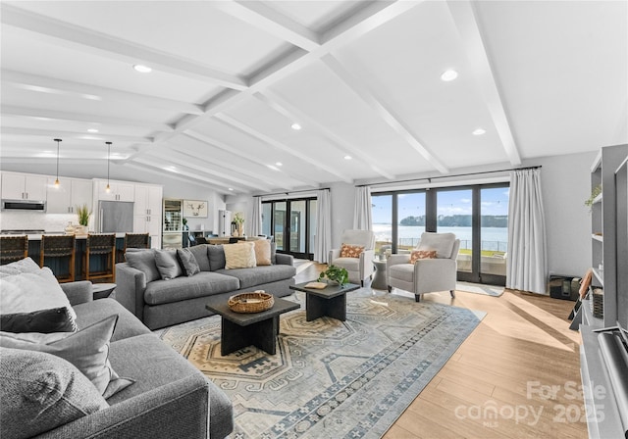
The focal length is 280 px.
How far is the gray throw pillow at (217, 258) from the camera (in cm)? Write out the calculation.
Edge pixels: (214, 244), (218, 270)
True size ≈ 36.9 cm
Size in the image = √((218 − 214)² + (270 − 244)²) = 26 px
Depth = focal length × true size ÷ size in the image = 280 × 36.9 ÷ 26 = 397.4 cm
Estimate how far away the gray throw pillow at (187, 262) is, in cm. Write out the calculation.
Edge pixels: (181, 248), (193, 275)
True size ≈ 37.7 cm
Size in the image = √((193 − 181)² + (275 − 248)²) = 30 px
Depth = focal length × true size ÷ size in the image = 280 × 37.7 ÷ 30 = 351.9 cm
